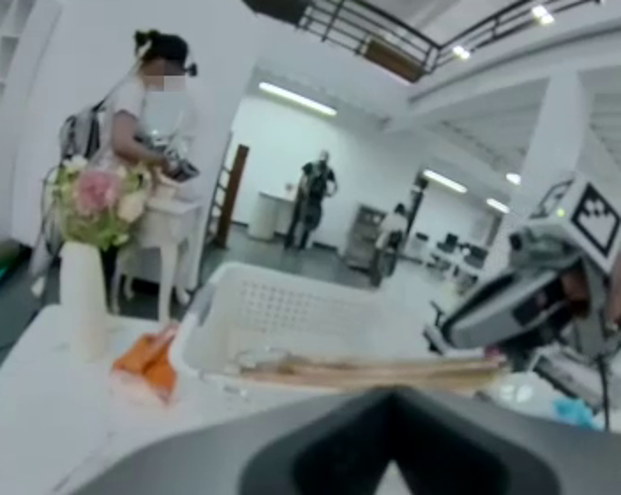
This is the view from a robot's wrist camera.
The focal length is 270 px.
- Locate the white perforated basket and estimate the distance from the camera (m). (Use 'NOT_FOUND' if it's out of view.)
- <290, 305>, 0.47 meters
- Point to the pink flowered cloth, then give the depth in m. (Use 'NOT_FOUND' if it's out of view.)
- NOT_FOUND
